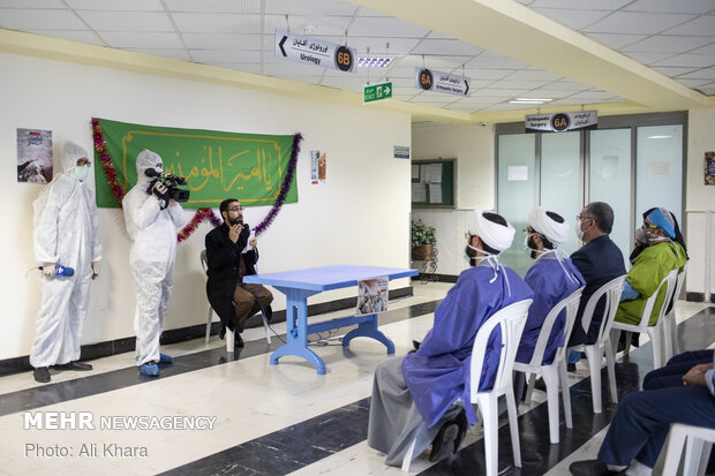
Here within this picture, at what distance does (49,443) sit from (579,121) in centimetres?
719

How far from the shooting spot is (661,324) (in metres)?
4.78

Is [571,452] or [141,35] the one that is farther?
[141,35]

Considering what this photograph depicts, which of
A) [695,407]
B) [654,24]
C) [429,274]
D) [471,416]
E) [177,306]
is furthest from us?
[429,274]

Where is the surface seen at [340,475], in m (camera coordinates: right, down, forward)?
(-0.08, 1.18, 3.23)

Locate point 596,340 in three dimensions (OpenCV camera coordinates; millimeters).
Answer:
(1520, 652, 4121)

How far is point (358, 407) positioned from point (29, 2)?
3.44 m

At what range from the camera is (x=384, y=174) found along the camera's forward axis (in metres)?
8.81

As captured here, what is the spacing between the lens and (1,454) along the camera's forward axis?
3.52m

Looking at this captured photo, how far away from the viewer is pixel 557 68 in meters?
6.00

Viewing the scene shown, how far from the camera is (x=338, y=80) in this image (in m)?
6.95

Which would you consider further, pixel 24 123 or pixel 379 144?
pixel 379 144

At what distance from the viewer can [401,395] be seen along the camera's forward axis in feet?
10.7

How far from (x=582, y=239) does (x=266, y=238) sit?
3667 millimetres

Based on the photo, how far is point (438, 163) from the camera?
429 inches

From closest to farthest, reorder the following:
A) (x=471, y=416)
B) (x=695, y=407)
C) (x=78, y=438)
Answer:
(x=695, y=407)
(x=471, y=416)
(x=78, y=438)

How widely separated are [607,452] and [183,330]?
174 inches

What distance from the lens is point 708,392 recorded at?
253 cm

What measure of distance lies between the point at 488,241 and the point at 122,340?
387 cm

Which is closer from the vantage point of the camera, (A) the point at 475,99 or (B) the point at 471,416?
(B) the point at 471,416

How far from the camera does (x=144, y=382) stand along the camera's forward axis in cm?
489

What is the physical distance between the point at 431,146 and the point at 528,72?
433 cm

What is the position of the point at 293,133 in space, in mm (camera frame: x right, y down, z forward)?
(-733, -1201, 7426)
